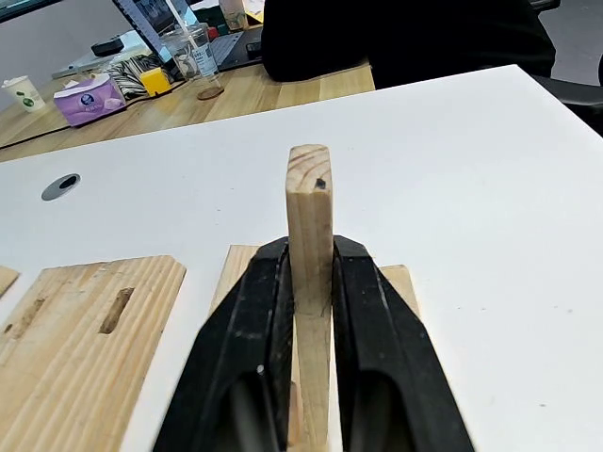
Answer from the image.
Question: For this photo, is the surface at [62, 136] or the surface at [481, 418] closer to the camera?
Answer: the surface at [481, 418]

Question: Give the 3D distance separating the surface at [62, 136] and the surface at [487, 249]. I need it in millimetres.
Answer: about 870 mm

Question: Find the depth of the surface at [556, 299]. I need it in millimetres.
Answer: about 188 mm

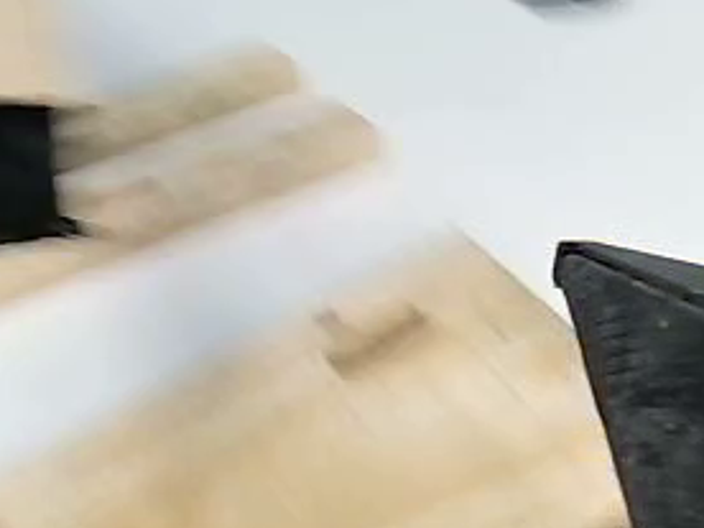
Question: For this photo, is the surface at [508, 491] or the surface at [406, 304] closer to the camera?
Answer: the surface at [508, 491]

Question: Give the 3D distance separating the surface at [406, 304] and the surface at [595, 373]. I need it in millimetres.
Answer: about 161 mm

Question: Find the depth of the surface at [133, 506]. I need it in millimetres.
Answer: about 210 mm

